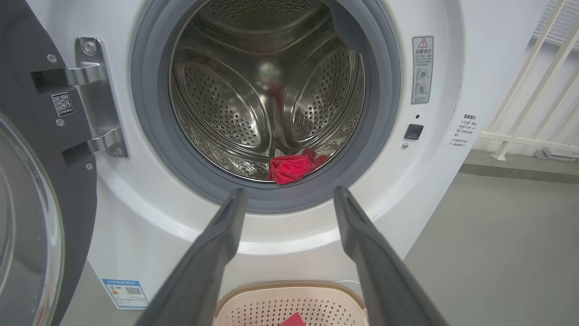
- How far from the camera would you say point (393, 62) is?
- 10.3 in.
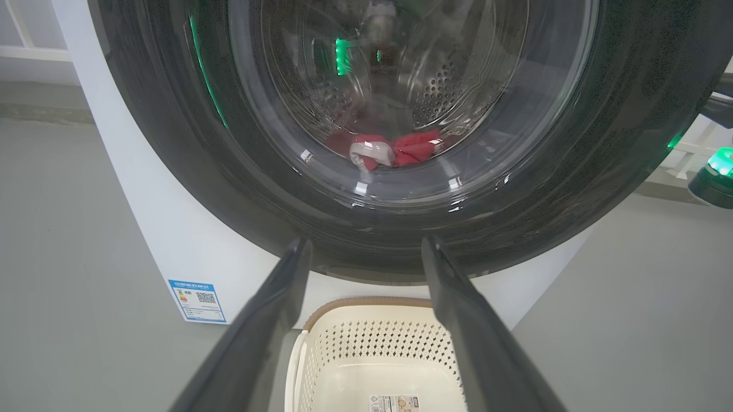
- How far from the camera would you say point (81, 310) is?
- 20.1 in.
